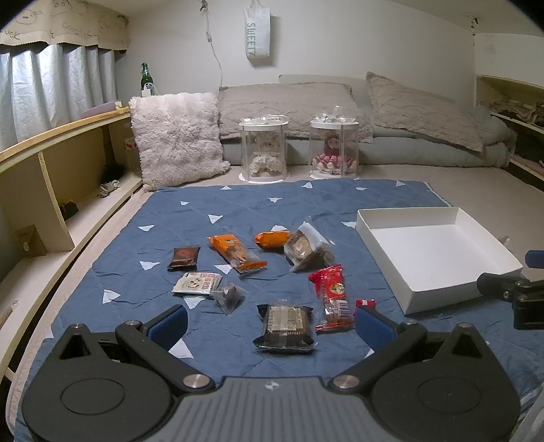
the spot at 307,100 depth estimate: 1.06 m.
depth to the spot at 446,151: 1.04 m.
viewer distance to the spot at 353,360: 0.30 m.
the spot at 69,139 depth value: 0.67 m.
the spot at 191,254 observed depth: 0.49 m.
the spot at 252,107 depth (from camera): 1.00 m.
